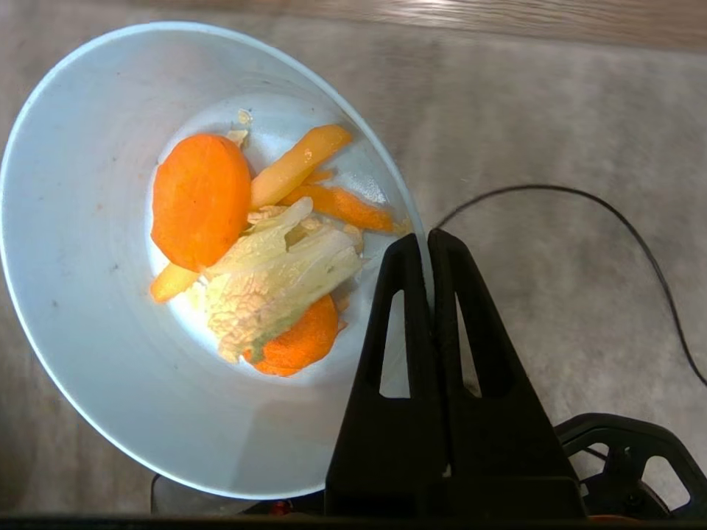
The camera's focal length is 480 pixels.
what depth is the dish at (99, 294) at 5.9 in
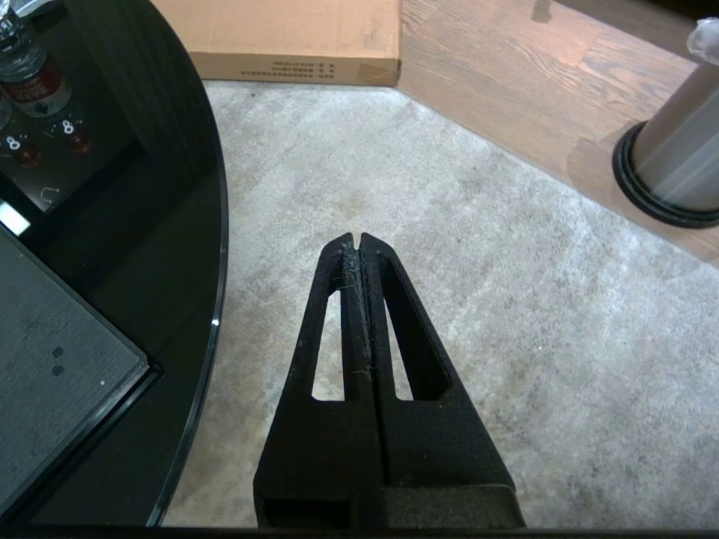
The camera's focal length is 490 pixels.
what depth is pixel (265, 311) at 31.3 in
